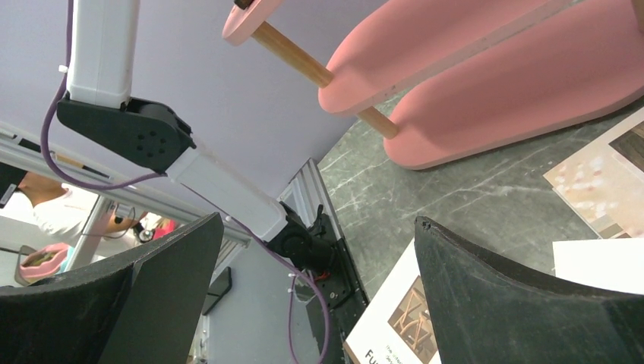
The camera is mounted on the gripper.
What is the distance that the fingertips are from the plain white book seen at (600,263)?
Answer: 24.8 centimeters
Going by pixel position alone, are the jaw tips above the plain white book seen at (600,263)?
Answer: yes
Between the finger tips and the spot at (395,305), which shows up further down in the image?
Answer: the spot at (395,305)
